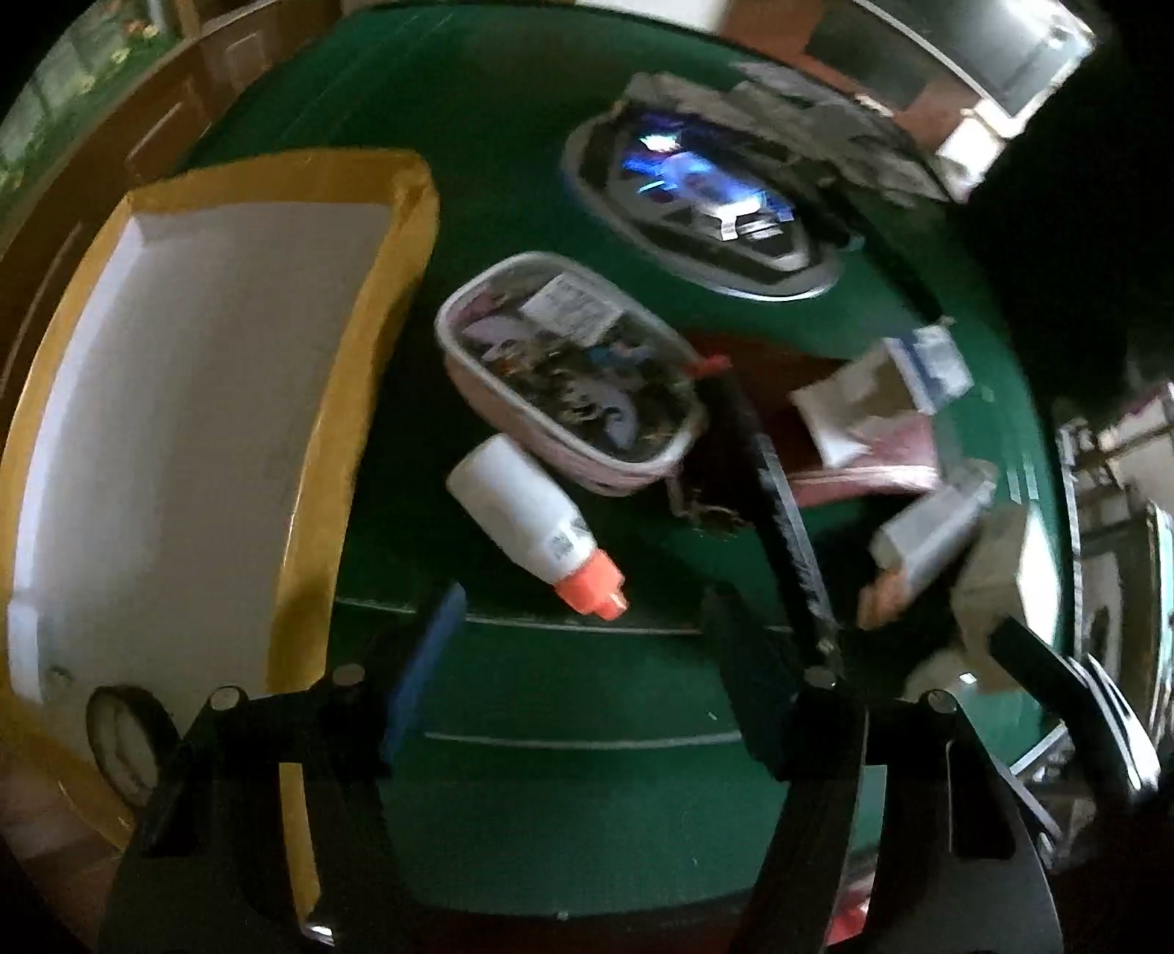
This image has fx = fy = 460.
Estimate the orange cap located at 593,583's real width, not how big it looks in the image. A rough figure will do.
Answer:
2 cm, roughly.
How much distance separates the camera from the orange cap located at 593,583? A rough figure will do.
Answer:
About 14 cm from the camera.
How far does the camera sit from the green table located at 587,792? A rough figure will do.
Answer:
Looks like 14 cm.
How far away from the viewer does the yellow-rimmed box located at 352,381 sit? A rough figure will do.
Answer:
14 cm, roughly.
